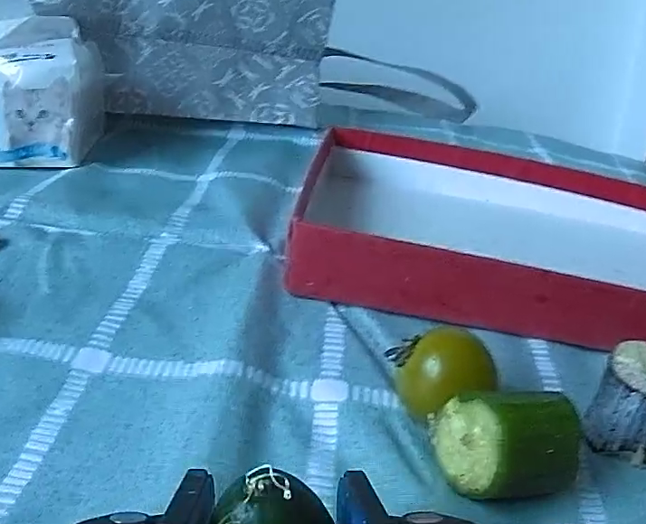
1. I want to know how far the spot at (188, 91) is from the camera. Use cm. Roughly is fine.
52
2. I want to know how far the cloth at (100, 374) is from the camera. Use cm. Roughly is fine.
23
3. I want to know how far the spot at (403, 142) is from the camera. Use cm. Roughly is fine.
45
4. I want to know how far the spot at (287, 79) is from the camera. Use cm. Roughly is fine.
53
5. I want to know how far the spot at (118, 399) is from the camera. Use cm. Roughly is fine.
22
